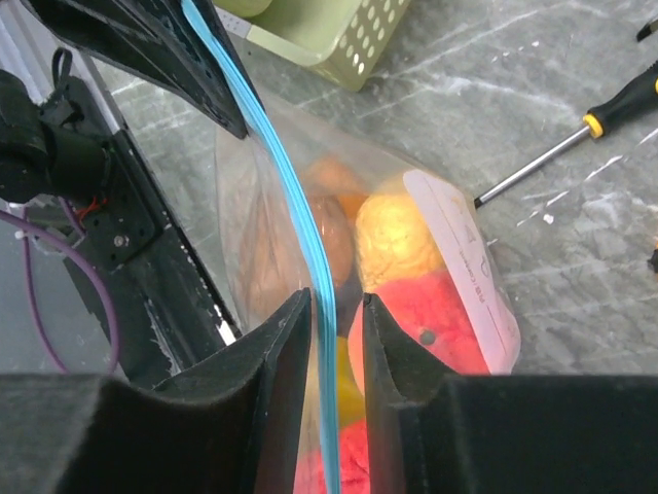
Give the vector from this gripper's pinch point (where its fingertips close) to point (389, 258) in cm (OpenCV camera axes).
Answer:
(3.0, -1.2, 9.1)

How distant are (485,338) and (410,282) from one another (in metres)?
0.050

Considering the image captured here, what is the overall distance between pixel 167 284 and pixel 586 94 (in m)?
0.375

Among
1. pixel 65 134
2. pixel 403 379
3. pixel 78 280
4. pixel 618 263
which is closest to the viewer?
pixel 403 379

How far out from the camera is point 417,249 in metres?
0.234

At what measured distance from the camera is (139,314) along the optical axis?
0.422m

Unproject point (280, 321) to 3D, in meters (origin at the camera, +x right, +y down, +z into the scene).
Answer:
(-0.012, 0.019, 0.114)

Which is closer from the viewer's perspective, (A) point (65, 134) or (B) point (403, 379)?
(B) point (403, 379)

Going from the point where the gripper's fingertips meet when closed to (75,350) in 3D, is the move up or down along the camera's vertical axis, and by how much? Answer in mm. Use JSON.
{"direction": "down", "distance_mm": 84}

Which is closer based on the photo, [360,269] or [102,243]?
[360,269]

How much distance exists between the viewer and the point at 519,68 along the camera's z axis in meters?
0.316

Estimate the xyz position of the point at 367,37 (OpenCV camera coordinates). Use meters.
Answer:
(0.028, -0.150, 0.316)

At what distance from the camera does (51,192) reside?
387 mm

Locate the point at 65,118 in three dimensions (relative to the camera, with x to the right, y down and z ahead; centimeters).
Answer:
(-25.9, -12.6, 44.9)

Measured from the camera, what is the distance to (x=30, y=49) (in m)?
0.499

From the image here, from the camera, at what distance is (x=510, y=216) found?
314 mm

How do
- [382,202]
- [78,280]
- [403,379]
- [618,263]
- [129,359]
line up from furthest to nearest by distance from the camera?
[78,280], [129,359], [618,263], [382,202], [403,379]

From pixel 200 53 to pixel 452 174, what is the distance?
9.19 inches

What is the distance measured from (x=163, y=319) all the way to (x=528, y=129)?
346 mm

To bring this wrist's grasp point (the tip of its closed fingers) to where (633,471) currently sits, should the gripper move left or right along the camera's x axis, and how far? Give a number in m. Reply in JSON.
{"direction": "right", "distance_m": 0.018}

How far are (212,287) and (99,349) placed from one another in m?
0.138

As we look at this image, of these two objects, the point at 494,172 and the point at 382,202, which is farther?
the point at 494,172

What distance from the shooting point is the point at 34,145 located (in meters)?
0.334

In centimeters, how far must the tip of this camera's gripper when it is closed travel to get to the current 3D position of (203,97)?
8.2

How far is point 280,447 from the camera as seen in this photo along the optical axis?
94mm

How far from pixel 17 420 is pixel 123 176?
438 mm

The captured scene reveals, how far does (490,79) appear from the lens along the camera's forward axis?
32.3 cm
